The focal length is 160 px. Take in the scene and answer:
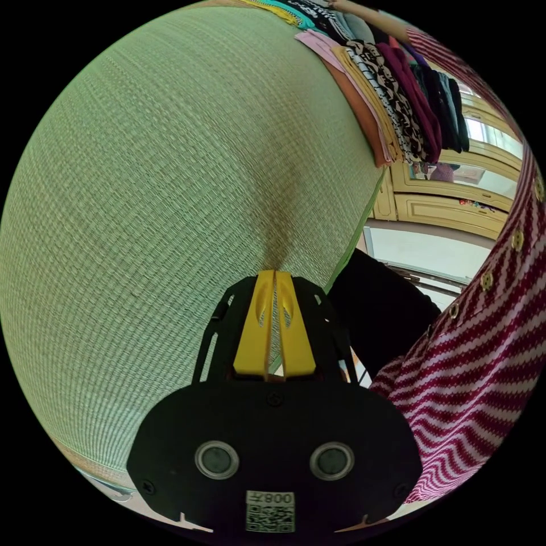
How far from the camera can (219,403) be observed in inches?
1.75

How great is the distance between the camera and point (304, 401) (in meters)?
0.046

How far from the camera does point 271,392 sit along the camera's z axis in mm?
49

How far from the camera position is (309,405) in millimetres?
45

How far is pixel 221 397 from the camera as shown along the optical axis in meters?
0.046

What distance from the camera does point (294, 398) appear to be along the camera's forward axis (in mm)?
47

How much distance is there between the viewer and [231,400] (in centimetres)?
4.6

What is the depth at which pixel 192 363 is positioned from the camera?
0.431 feet
